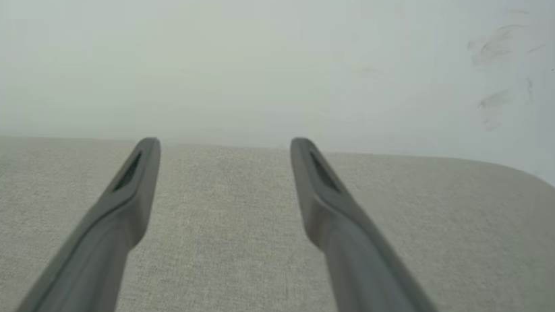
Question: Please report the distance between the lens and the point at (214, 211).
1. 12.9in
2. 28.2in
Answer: 1

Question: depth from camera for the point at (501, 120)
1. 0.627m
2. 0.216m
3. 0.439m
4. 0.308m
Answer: 1

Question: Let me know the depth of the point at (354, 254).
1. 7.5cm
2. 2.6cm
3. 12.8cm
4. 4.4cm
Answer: 1

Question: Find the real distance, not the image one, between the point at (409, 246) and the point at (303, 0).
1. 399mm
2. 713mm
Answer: 1

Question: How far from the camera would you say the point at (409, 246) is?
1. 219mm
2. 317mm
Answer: 2

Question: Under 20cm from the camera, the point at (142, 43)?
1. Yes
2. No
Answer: 2

